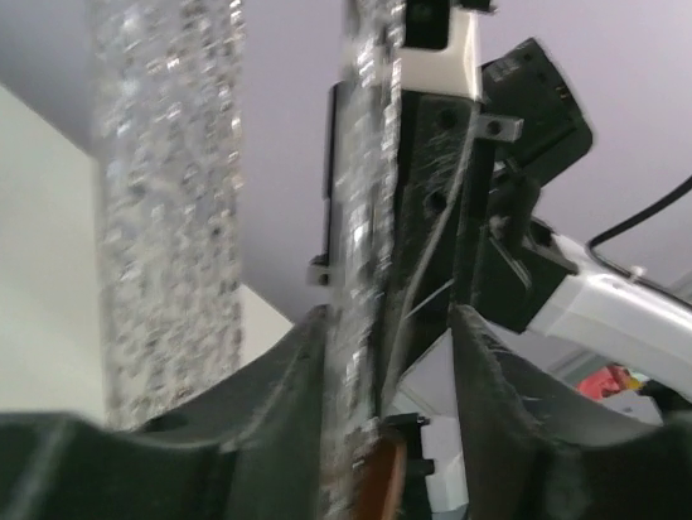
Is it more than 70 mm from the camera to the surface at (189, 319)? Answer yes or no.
yes

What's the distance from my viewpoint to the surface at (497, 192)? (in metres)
roughly 0.304 m

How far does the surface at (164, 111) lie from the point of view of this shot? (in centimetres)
roughly 14.3 cm

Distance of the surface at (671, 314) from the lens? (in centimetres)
roughly 34.5 cm

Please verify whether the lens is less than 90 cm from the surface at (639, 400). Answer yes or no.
yes

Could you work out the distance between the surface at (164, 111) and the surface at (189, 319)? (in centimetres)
roughly 6.6 cm

